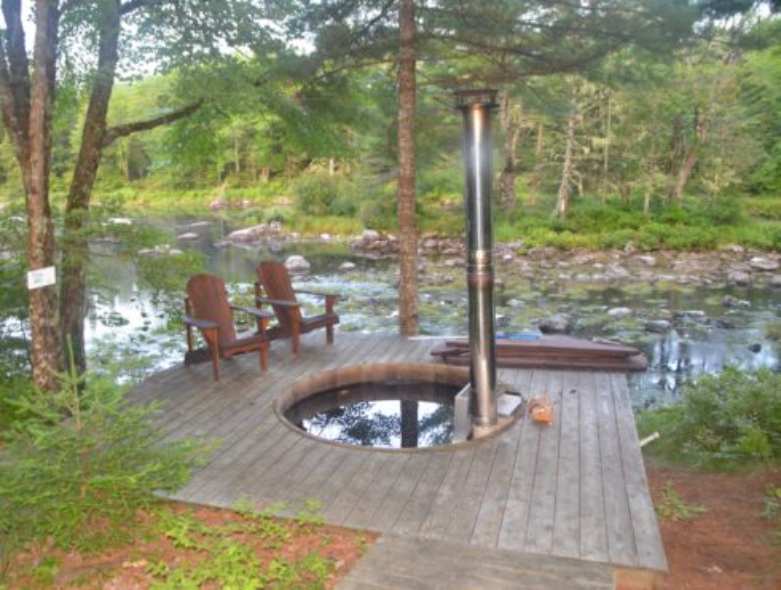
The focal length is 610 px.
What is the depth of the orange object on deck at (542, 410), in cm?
457.0
